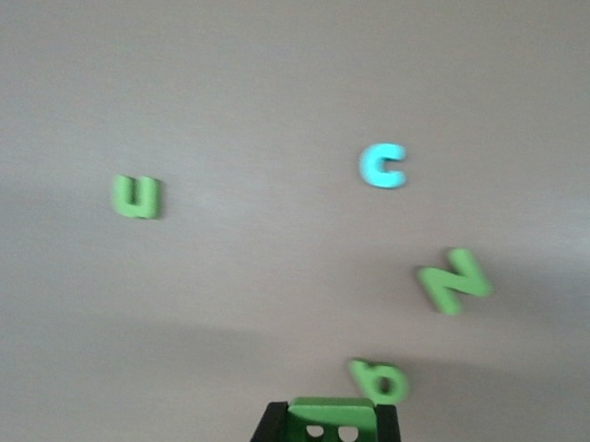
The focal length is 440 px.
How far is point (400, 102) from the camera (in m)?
0.25
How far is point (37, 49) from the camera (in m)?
0.25
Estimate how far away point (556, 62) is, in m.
0.25
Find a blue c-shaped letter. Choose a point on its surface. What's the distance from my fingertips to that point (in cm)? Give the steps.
Where the fingertips would meet: pixel (330, 441), depth ≈ 16.4 cm
Blue c-shaped letter: pixel (373, 157), depth ≈ 24.7 cm
Forward = object depth - fingertip depth = 24.7 - 16.4 = 8.3 cm
Right of the fingertips ≈ 1.9 cm
Down from the fingertips ≈ -12.9 cm
Straight-line distance = √(forward² + right² + down²) = √(8.3² + 1.9² + (-12.9)²) = 15.5 cm
